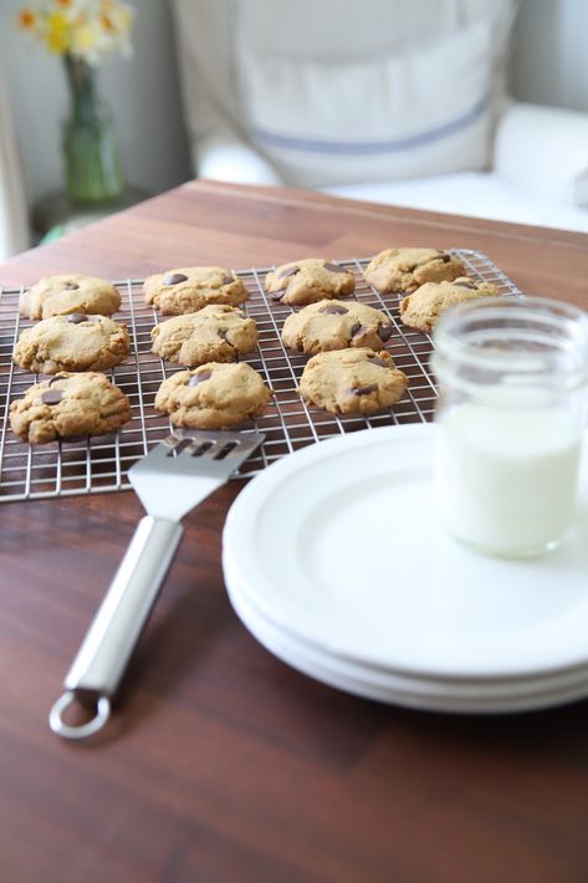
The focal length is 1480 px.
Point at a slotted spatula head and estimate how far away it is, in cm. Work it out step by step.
Position in the image: (188, 469)
Edge pixels: (138, 496), (260, 433)
Apparent size = √((260 − 138)² + (496 − 433)²) = 137 px
Actual size ≈ 7.3 cm
Depth = focal length × actual size / apparent size = 1480 × 7.3 / 137 = 78.9 cm
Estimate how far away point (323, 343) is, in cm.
95.6
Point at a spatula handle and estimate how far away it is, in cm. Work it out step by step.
Position in the image: (118, 624)
Edge pixels: (66, 736), (165, 520)
Apparent size = √((165 − 66)² + (736 − 520)²) = 238 px
Actual size ≈ 11.0 cm
Depth = focal length × actual size / apparent size = 1480 × 11.0 / 238 = 68.4 cm
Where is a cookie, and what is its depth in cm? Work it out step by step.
Position in the image: (68, 408)
Edge pixels: (10, 418), (127, 398)
Apparent size = √((127 − 10)² + (418 − 398)²) = 119 px
Actual size ≈ 7.0 cm
Depth = focal length × actual size / apparent size = 1480 × 7.0 / 119 = 87.1 cm
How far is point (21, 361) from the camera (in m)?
0.954
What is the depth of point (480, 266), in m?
1.104
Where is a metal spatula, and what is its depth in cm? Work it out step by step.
Position in the image: (146, 561)
Edge pixels: (64, 735), (208, 432)
Apparent size = √((208 − 64)² + (735 − 432)²) = 335 px
Actual size ≈ 16.3 cm
Depth = focal length × actual size / apparent size = 1480 × 16.3 / 335 = 72.0 cm
